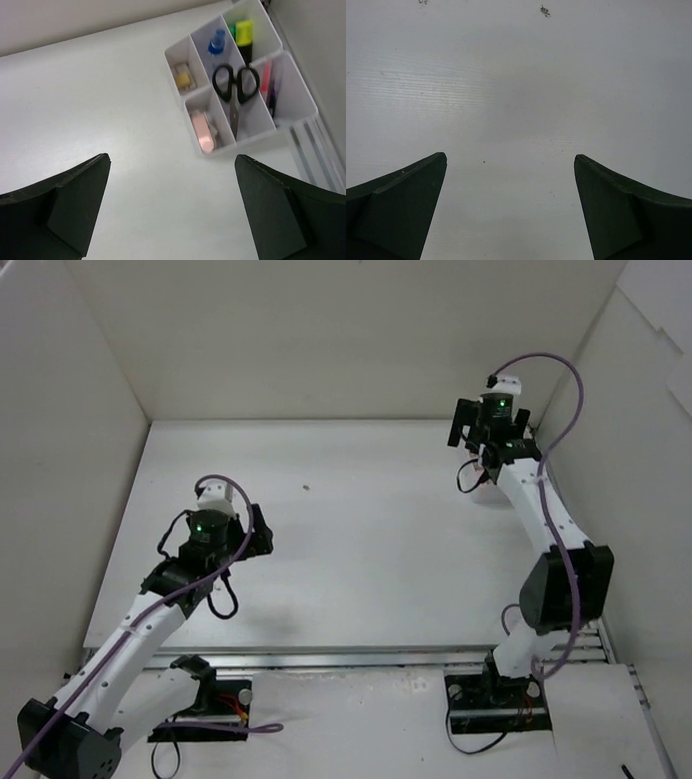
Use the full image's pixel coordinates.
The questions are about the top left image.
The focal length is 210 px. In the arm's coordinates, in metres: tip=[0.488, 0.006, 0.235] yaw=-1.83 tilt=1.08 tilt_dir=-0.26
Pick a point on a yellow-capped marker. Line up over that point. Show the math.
Yellow-capped marker: at (245, 30)
Going straight down, the gripper lands at: (173, 170)
Error right in the image ~ 0.113 m
Error up in the image ~ 0.211 m
Image right, in the arm's axes = (cos(yaw), sin(yaw)) = (cos(-1.83), sin(-1.83)) = (-0.256, -0.967)
Image up, in the arm's axes = (-sin(yaw), cos(yaw)) = (0.967, -0.256)
Move = error right * image right + error up * image up = 0.113 * (-0.256, -0.967) + 0.211 * (0.967, -0.256) = (0.175, -0.163) m
Target = tip + move = (0.488, 0.006) + (0.175, -0.163) = (0.663, -0.157) m
Distance to move = sqrt(0.175**2 + (-0.163)**2) = 0.239 m
Lined up already (within 0.02 m)? 0.239 >= 0.02, so no
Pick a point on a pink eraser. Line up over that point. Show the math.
Pink eraser: at (203, 130)
Going straight down, the gripper lands at: (173, 170)
Error right in the image ~ 0.046 m
Error up in the image ~ 0.059 m
Image right, in the arm's axes = (cos(yaw), sin(yaw)) = (cos(-1.83), sin(-1.83)) = (-0.256, -0.967)
Image up, in the arm's axes = (-sin(yaw), cos(yaw)) = (0.967, -0.256)
Move = error right * image right + error up * image up = 0.046 * (-0.256, -0.967) + 0.059 * (0.967, -0.256) = (0.045, -0.060) m
Target = tip + move = (0.488, 0.006) + (0.045, -0.060) = (0.533, -0.054) m
Distance to move = sqrt(0.045**2 + (-0.060)**2) = 0.075 m
Lined up already (within 0.02 m)? 0.075 >= 0.02, so no
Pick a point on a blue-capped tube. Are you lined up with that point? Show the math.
Blue-capped tube: at (217, 43)
Going straight down, the gripper lands at: (173, 170)
Error right in the image ~ 0.067 m
Error up in the image ~ 0.187 m
Image right, in the arm's axes = (cos(yaw), sin(yaw)) = (cos(-1.83), sin(-1.83)) = (-0.256, -0.967)
Image up, in the arm's axes = (-sin(yaw), cos(yaw)) = (0.967, -0.256)
Move = error right * image right + error up * image up = 0.067 * (-0.256, -0.967) + 0.187 * (0.967, -0.256) = (0.164, -0.113) m
Target = tip + move = (0.488, 0.006) + (0.164, -0.113) = (0.652, -0.107) m
Distance to move = sqrt(0.164**2 + (-0.113)**2) = 0.199 m
Lined up (within 0.02 m)? 0.199 >= 0.02, so no
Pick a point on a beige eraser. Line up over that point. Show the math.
Beige eraser: at (183, 79)
Going straight down, the gripper lands at: (173, 170)
Error right in the image ~ 0.018 m
Error up in the image ~ 0.161 m
Image right, in the arm's axes = (cos(yaw), sin(yaw)) = (cos(-1.83), sin(-1.83)) = (-0.256, -0.967)
Image up, in the arm's axes = (-sin(yaw), cos(yaw)) = (0.967, -0.256)
Move = error right * image right + error up * image up = 0.018 * (-0.256, -0.967) + 0.161 * (0.967, -0.256) = (0.151, -0.059) m
Target = tip + move = (0.488, 0.006) + (0.151, -0.059) = (0.639, -0.053) m
Distance to move = sqrt(0.151**2 + (-0.059)**2) = 0.162 m
Lined up already (within 0.02 m)? 0.162 >= 0.02, so no
